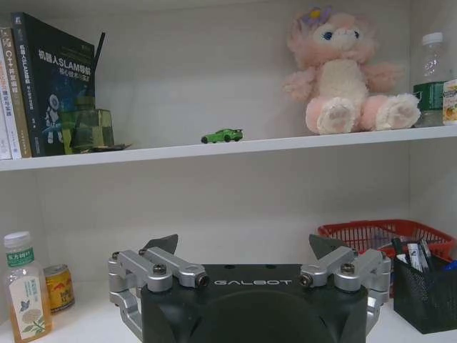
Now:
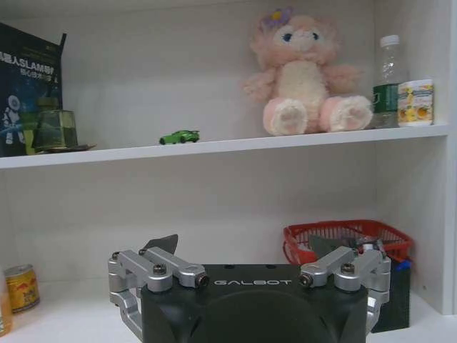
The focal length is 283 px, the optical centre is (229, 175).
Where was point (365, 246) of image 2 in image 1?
[409, 245]
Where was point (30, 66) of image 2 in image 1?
[67, 66]
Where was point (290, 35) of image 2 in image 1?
[331, 33]
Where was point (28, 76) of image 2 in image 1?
[66, 75]
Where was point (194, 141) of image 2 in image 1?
[237, 139]
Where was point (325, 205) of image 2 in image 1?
[358, 205]
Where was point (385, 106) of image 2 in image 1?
[428, 105]
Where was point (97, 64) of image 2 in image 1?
[130, 64]
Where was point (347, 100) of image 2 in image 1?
[394, 98]
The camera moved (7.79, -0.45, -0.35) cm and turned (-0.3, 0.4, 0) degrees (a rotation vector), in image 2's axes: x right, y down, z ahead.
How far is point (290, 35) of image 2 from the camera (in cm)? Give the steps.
In image 1: (331, 33)
Lens distortion: small
With the camera's turn undone = (331, 33) rotated by (0.3, -0.4, 0) degrees = (329, 31)
Shift in x = 329 - 290 = 39 px
Pixels from centre = 329 - 229 = 100 px
Depth = (focal length * move right - pixels from centre * move ahead) / shift = (283 * 7.79 - 100 * (-0.35)) / 39 = (2204.57 - (-35)) / 39 = 2239.57 / 39 = 57.4 cm
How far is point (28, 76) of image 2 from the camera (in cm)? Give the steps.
In image 1: (66, 75)
Lens distortion: small
With the camera's turn undone = (66, 75) rotated by (0.3, -0.4, 0) degrees = (63, 73)
Shift in x = 63 - 28 = 35 px
Pixels from centre = 63 - 229 = -166 px
Depth = (focal length * move right - pixels from centre * move ahead) / shift = (283 * 7.79 - (-166) * (-0.35)) / 35 = (2204.57 - 58.1) / 35 = 2146.47 / 35 = 61.3 cm
